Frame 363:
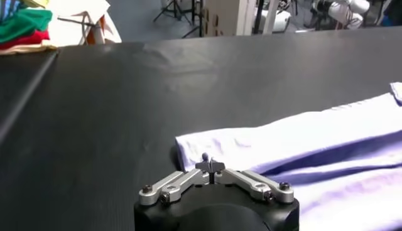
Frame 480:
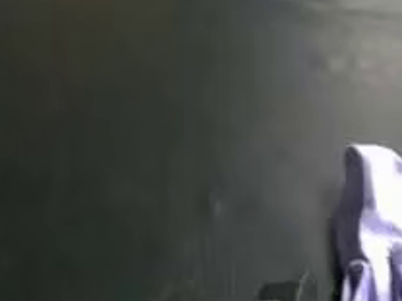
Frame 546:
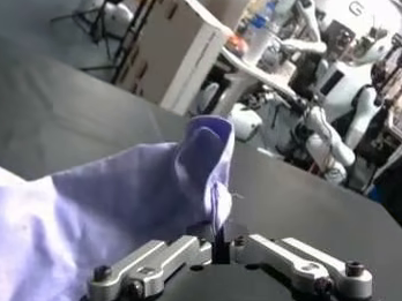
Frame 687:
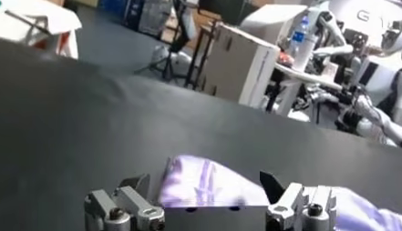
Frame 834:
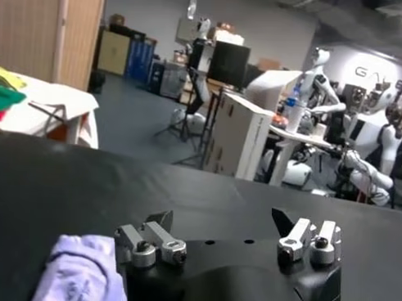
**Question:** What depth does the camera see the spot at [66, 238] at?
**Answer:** about 31.8 cm

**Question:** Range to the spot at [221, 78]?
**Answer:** about 231.2 cm

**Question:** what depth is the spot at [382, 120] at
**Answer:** about 189.8 cm

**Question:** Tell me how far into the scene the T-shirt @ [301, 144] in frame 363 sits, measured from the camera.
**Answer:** about 28.4 cm

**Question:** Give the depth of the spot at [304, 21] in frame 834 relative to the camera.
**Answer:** about 577.9 cm

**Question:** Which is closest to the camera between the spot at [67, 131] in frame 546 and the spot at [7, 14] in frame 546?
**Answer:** the spot at [67, 131] in frame 546

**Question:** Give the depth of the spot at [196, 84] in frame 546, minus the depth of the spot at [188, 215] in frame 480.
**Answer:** 116.3 cm

